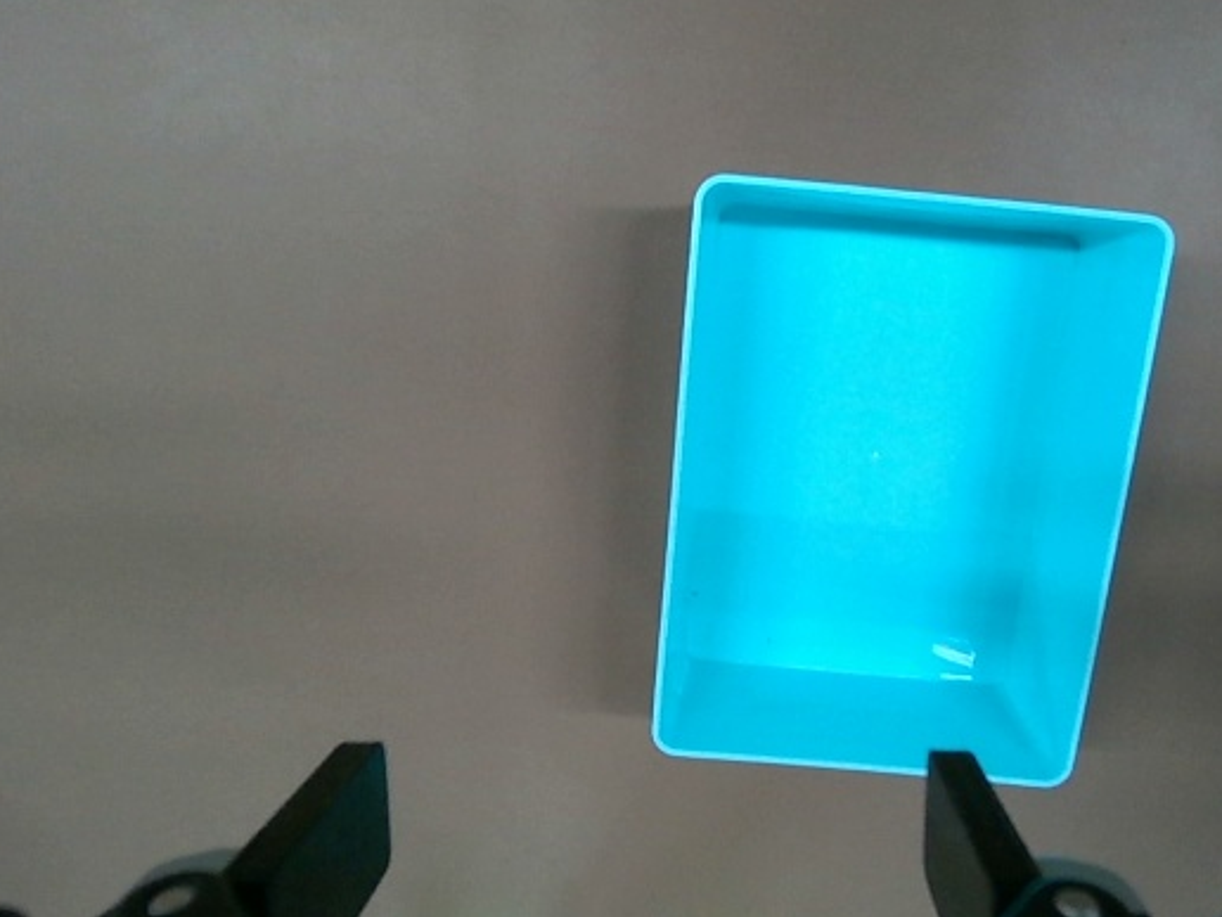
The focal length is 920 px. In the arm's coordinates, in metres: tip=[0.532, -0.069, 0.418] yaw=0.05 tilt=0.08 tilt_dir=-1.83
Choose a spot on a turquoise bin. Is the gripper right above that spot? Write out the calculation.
Turquoise bin: at (917, 368)
Where the gripper would land: (717, 405)
Error right in the picture ~ 0.118 m
Error up in the picture ~ 0.020 m
Picture right, in the arm's axes = (cos(yaw), sin(yaw)) = (cos(0.05), sin(0.05)) = (0.999, 0.050)
Picture up, in the arm's axes = (-sin(yaw), cos(yaw)) = (-0.050, 0.999)
Move = error right * picture right + error up * picture up = 0.118 * (0.999, 0.050) + 0.020 * (-0.050, 0.999) = (0.117, 0.026) m
New position = tip + move = (0.532, -0.069) + (0.117, 0.026) = (0.649, -0.043) m
Distance to move = sqrt(0.117**2 + 0.026**2) = 0.120 m
Lined up (within 0.02 m)? 0.120 >= 0.02, so no
